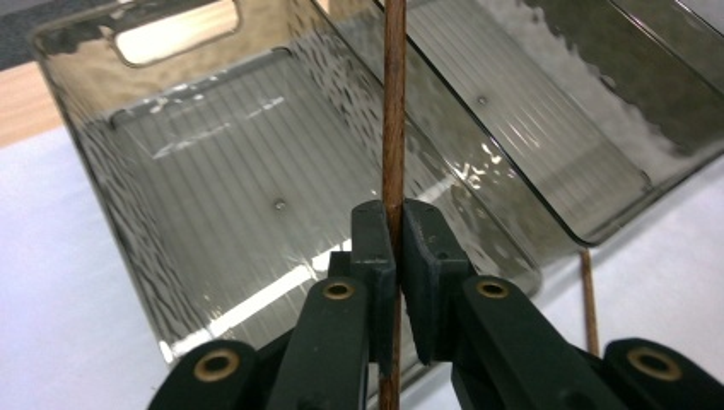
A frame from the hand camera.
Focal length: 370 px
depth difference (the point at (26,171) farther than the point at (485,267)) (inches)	2
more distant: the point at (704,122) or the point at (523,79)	point at (523,79)
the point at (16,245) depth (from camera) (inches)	9
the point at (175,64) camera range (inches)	11
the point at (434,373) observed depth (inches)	9
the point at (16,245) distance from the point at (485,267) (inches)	11
